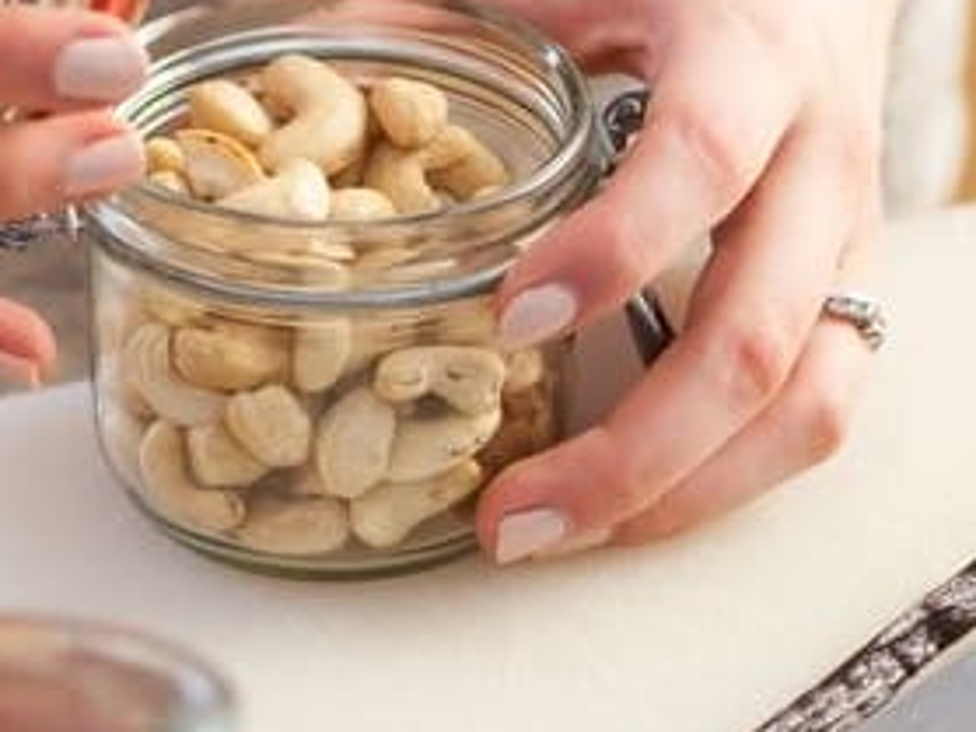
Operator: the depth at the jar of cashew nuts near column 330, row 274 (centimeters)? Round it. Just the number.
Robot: 81
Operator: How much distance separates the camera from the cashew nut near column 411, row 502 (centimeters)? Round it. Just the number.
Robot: 83
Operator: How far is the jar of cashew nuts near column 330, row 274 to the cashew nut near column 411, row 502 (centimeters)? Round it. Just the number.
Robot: 5
